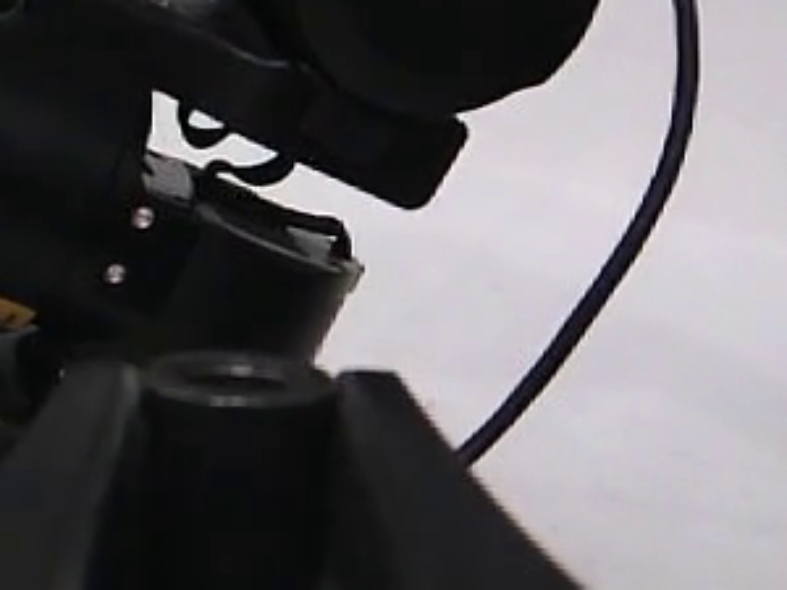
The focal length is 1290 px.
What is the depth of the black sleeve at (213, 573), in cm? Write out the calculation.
Actual size: about 1.5 cm
Edges: (140, 569), (326, 580)
Size in the image = sqrt((326 - 140)^2 + (580 - 569)^2) = 186 px
Distance = focal length * actual size / size in the image = 1290 * 1.5 / 186 = 10.4 cm
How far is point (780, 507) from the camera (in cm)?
49.8
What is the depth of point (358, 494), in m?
0.097
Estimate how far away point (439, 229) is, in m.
0.738
